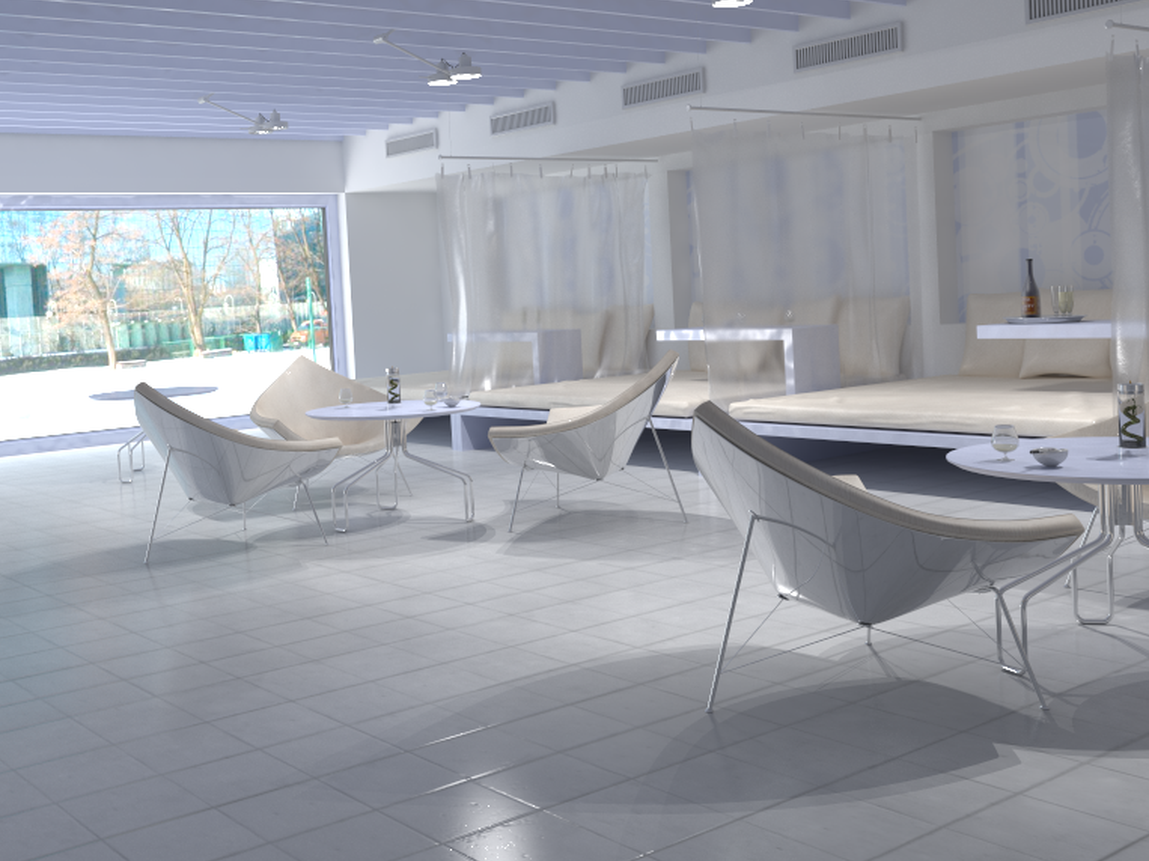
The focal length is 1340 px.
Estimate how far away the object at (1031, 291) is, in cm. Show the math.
Opposite edges: (1031, 258), (1031, 318)
True size ≈ 29.6 cm
Size in the image = 318 − 258 = 60 px
Distance from the camera = focal length × true size ÷ size in the image = 1340 × 29.6 ÷ 60 = 661.1 cm
